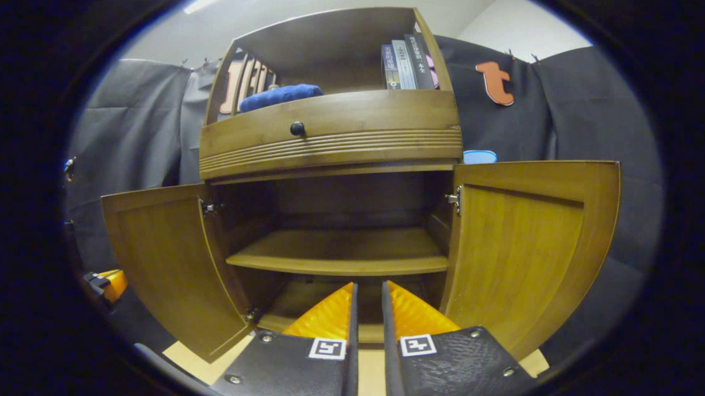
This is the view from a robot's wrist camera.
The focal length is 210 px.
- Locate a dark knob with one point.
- x=297, y=128
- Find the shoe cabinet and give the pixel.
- x=332, y=134
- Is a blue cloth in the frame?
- yes
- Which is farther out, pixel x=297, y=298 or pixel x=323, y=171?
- pixel x=297, y=298
